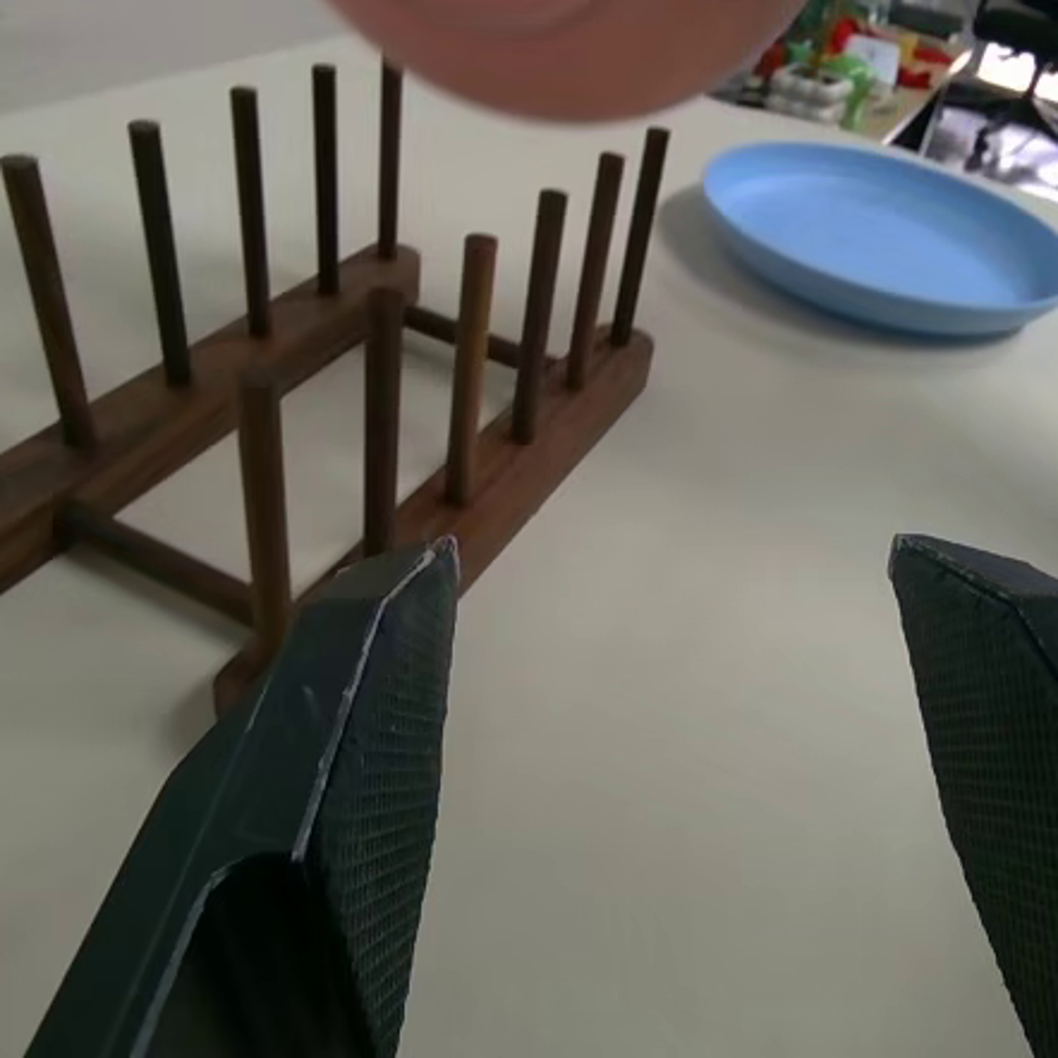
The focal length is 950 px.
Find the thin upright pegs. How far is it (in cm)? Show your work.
Location: (163, 254)
Endpoints: (142, 119), (181, 387)
Apparent span = √((181 - 142)² + (387 - 119)²) = 271 px
Actual span ≈ 7.8 cm
Depth = focal length × actual span / apparent span = 950 × 7.8 / 271 = 27.3 cm
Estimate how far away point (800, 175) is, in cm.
55.6
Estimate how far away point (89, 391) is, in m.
0.300
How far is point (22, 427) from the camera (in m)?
0.280
